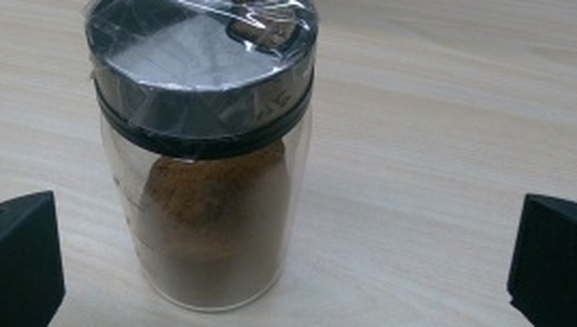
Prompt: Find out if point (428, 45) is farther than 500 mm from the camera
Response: No.

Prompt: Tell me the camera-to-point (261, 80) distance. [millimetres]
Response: 80

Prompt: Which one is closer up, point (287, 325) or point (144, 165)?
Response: point (144, 165)

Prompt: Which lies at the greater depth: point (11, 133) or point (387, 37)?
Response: point (387, 37)

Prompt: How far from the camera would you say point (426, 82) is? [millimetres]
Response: 229

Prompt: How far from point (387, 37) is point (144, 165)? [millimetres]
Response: 190

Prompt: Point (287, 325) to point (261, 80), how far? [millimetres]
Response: 91

